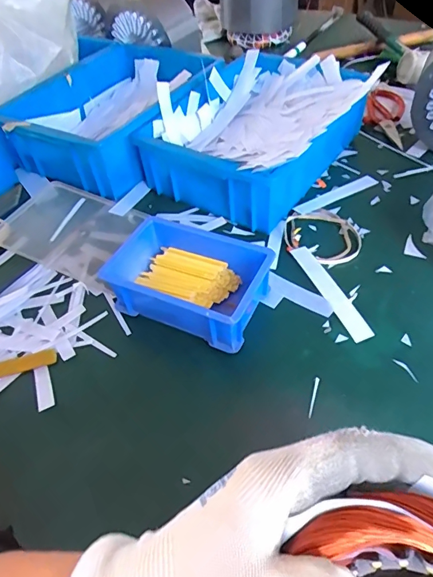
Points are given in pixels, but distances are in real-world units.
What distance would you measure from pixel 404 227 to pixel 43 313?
16.15 inches

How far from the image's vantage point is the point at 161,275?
0.447m

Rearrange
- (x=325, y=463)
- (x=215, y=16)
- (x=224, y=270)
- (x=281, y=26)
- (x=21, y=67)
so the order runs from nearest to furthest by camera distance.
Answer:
(x=325, y=463)
(x=224, y=270)
(x=21, y=67)
(x=281, y=26)
(x=215, y=16)

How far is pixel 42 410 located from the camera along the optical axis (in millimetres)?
375

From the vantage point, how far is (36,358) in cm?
41.6

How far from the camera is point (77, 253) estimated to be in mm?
503

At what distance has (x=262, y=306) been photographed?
0.434m

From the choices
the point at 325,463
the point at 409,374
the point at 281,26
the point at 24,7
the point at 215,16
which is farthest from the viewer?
the point at 215,16

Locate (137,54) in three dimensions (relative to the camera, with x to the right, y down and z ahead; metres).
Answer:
(-0.130, -0.383, 0.708)

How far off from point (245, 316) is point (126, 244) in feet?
0.461

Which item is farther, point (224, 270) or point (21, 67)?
point (21, 67)

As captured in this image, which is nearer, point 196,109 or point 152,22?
point 196,109

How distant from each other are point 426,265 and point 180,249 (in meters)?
0.262

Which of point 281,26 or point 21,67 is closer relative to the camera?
point 21,67

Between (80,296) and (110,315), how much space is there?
4.8cm

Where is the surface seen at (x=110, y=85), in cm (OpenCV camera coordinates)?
(-17.2, -33.1, 70.3)

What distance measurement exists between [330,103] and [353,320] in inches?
10.27

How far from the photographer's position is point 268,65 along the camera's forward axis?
25.03 inches

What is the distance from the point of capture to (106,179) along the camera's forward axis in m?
0.536

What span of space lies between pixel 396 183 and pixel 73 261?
41.5 centimetres

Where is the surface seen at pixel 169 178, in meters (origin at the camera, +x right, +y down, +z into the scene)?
(-0.060, -0.139, 0.550)

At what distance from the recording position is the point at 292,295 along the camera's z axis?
44.1 centimetres

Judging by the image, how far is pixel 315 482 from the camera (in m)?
0.173
